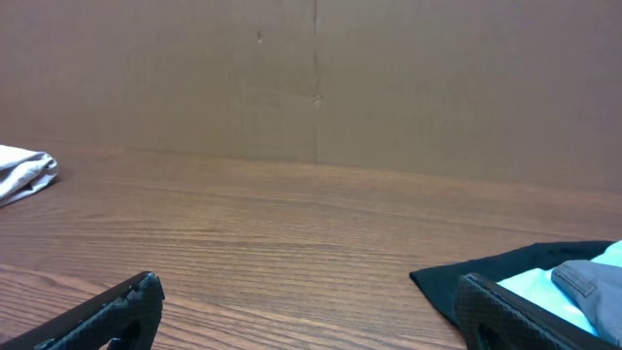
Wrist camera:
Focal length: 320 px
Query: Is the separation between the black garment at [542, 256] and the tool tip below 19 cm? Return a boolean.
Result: false
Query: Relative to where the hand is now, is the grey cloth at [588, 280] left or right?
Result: right
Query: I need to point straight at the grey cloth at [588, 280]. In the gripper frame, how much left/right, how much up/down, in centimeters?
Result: right by 27.1 / down by 14.9
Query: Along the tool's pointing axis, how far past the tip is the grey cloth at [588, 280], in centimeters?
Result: 16.3
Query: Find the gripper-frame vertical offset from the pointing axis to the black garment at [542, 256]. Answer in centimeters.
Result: down by 17.6
